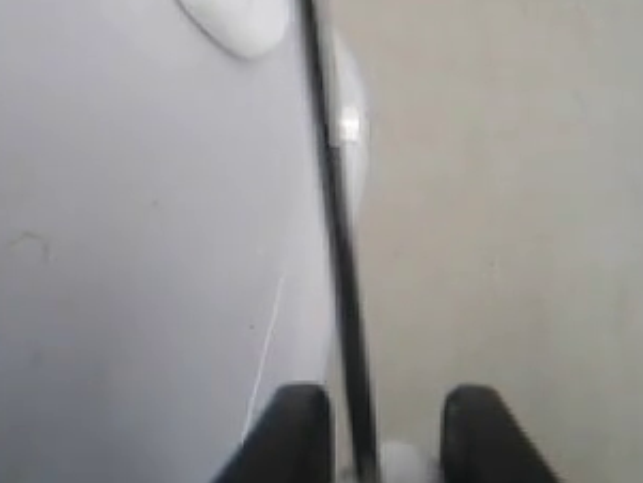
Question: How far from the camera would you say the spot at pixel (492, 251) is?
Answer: 40.8 centimetres, roughly.

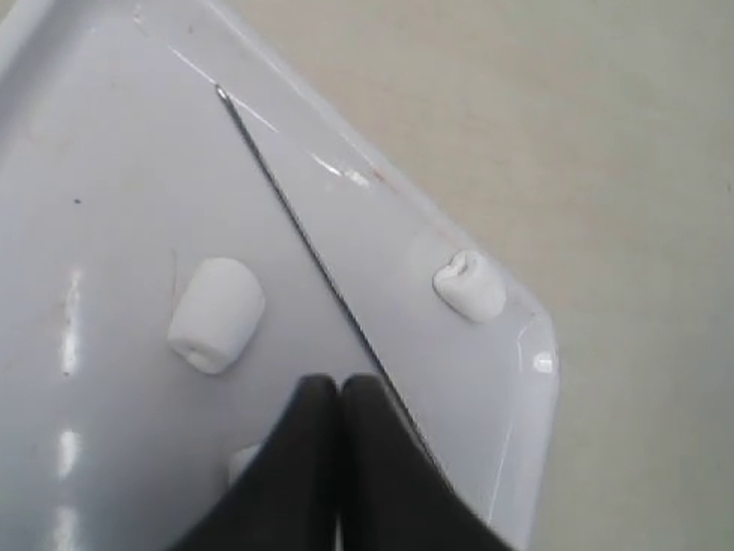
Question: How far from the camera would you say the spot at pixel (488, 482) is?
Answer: 29.8 centimetres, roughly.

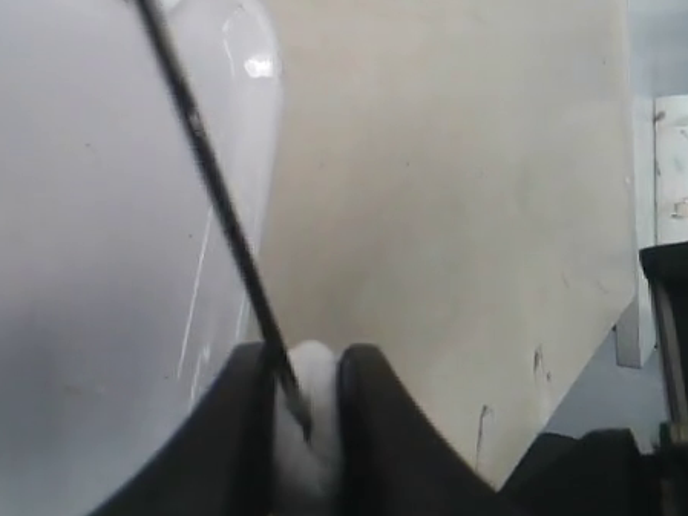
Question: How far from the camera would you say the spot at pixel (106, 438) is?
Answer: 21.2 centimetres, roughly.

